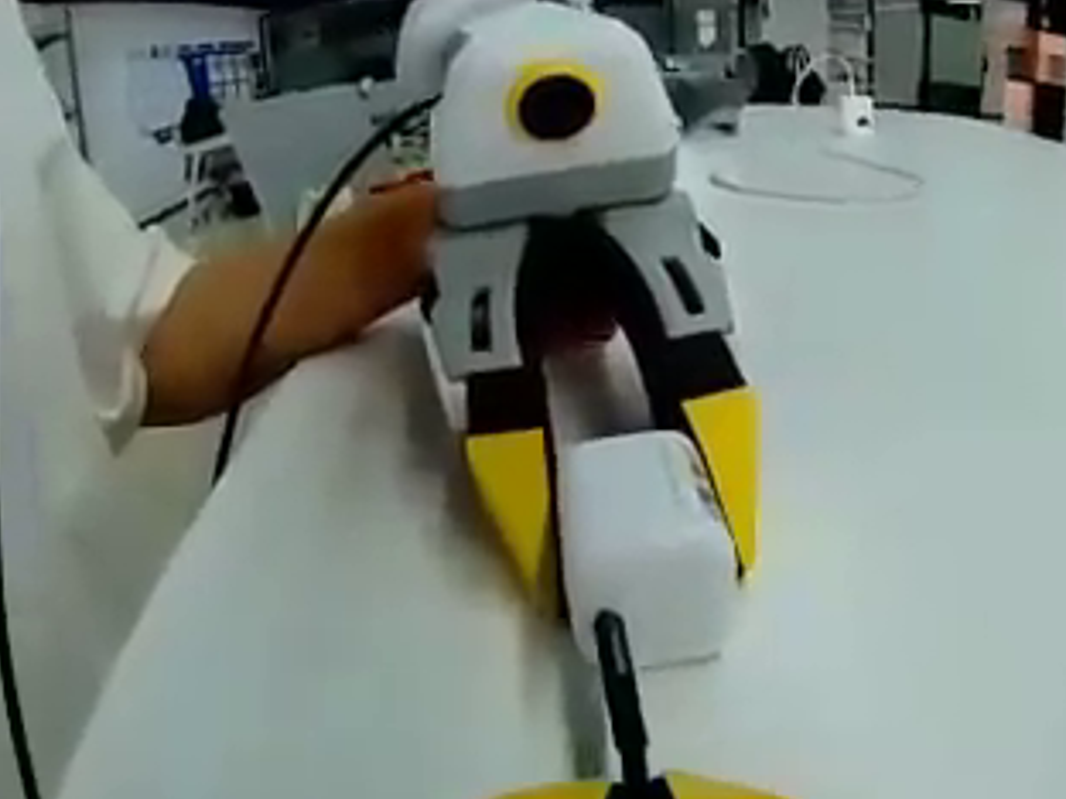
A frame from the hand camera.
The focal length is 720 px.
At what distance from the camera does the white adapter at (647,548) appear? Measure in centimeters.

That's 14.9 cm.

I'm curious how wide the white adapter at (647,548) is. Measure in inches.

Around 1.4 in across.

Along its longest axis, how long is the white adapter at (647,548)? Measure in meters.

Roughly 0.054 m.

